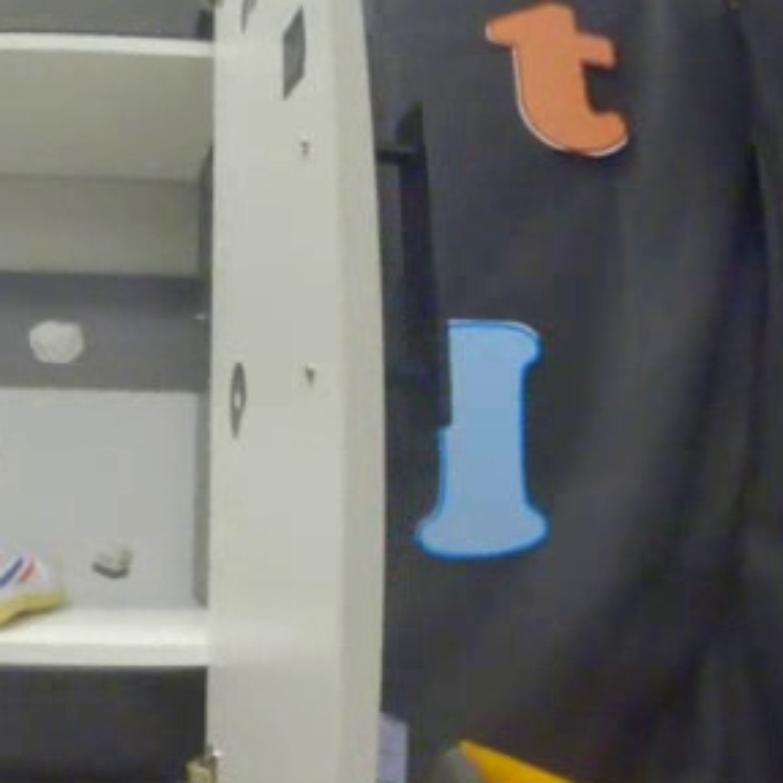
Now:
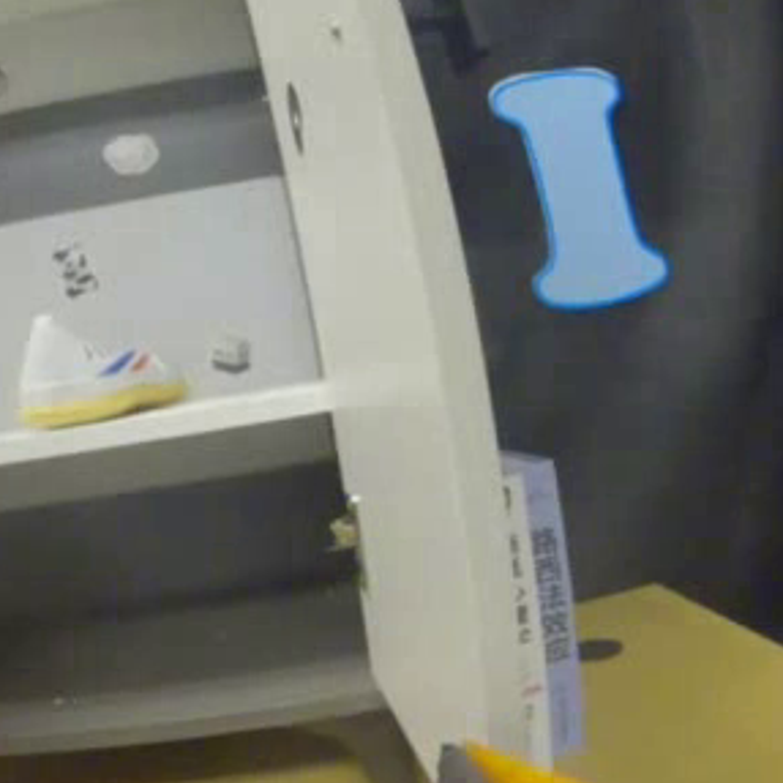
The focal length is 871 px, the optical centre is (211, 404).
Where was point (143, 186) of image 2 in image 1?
[60, 377]
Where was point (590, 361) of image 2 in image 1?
[455, 602]
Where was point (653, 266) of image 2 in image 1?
[534, 525]
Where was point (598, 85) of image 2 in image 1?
[521, 342]
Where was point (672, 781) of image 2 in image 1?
out of view
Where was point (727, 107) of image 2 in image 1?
[642, 367]
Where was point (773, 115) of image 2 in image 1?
[685, 380]
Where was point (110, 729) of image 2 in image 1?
out of view
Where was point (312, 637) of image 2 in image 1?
out of view
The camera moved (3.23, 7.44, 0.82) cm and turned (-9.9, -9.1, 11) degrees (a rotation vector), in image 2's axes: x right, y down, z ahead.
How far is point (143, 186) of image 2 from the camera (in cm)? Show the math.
Match in image 1: (60, 377)
Lens distortion: too large to triangulate
Depth by eye ≈ 80.3 cm
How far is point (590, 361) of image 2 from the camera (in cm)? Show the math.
Match in image 1: (455, 602)
Lens distortion: too large to triangulate
Depth by eye ≈ 92.3 cm
